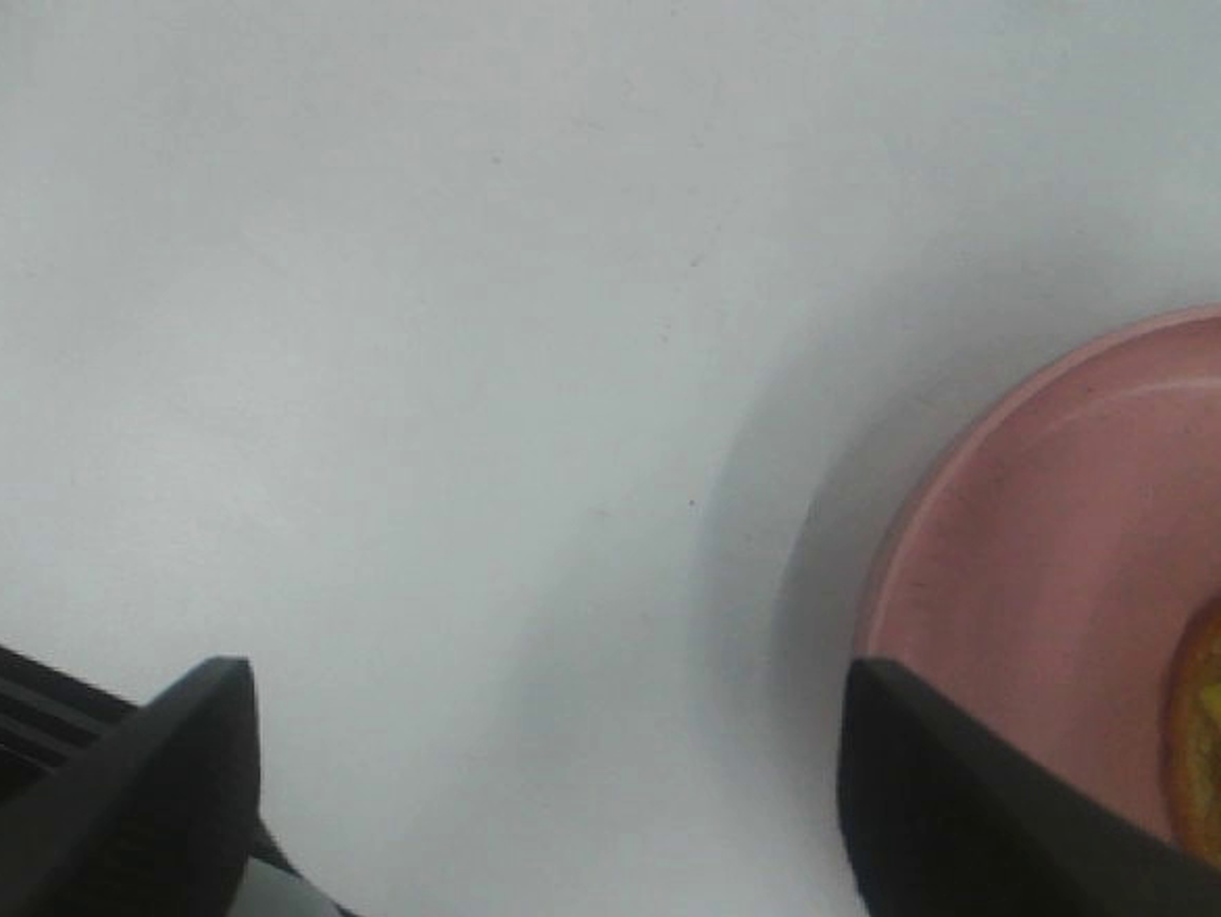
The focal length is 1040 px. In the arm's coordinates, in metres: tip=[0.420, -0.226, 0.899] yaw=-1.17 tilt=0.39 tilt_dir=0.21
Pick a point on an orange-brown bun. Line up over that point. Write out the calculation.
Orange-brown bun: pixel (1201, 730)
Going straight down, the gripper lands at: (495, 593)
Offset right in the image: about 0.161 m
Offset up in the image: about -0.027 m
Image right, in the arm's axes = (cos(yaw), sin(yaw)) = (cos(-1.17), sin(-1.17)) = (0.390, -0.921)
Image up, in the arm's axes = (-sin(yaw), cos(yaw)) = (0.921, 0.390)
Move = offset right * image right + offset up * image up = 0.161 * (0.390, -0.921) + (-0.027) * (0.921, 0.390) = (0.038, -0.159) m
Target = tip + move = (0.420, -0.226) + (0.038, -0.159) = (0.458, -0.385) m
Distance to move = sqrt(0.038^2 + (-0.159)^2) = 0.163 m
Lined up already (within 0.02 m)? 0.163 >= 0.02, so no
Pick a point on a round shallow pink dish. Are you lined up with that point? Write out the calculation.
Round shallow pink dish: pixel (1057, 563)
Going straight down, the gripper lands at: (495, 593)
Offset right in the image: about 0.145 m
Offset up in the image: about 0.008 m
Image right, in the arm's axes = (cos(yaw), sin(yaw)) = (cos(-1.17), sin(-1.17)) = (0.390, -0.921)
Image up, in the arm's axes = (-sin(yaw), cos(yaw)) = (0.921, 0.390)
Move = offset right * image right + offset up * image up = 0.145 * (0.390, -0.921) + 0.008 * (0.921, 0.390) = (0.064, -0.130) m
Target = tip + move = (0.420, -0.226) + (0.064, -0.130) = (0.484, -0.356) m
Distance to move = sqrt(0.064^2 + (-0.130)^2) = 0.145 m
Lined up (within 0.02 m)? 0.145 >= 0.02, so no
